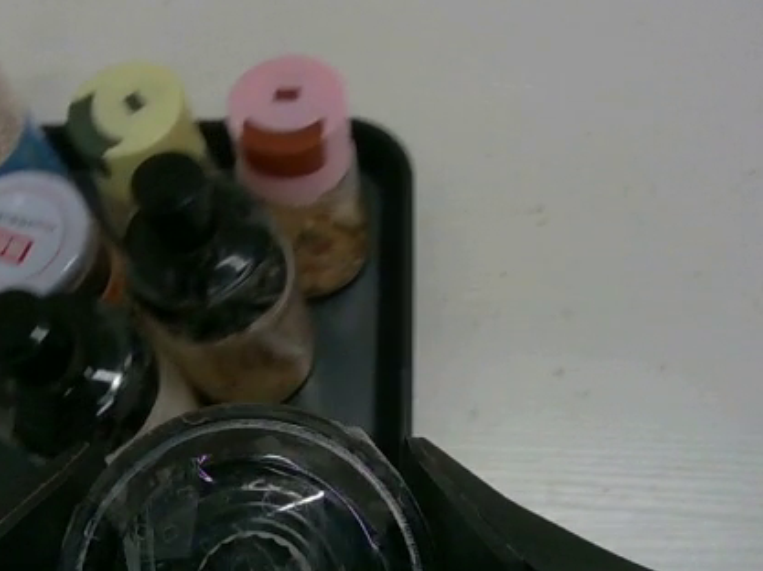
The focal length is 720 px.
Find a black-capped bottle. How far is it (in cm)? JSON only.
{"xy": [213, 277], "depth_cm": 24.5}
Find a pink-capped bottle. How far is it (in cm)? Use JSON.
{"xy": [286, 103], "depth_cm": 27.3}
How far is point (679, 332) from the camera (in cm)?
33.2
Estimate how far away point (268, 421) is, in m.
0.113
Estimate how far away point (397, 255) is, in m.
0.345
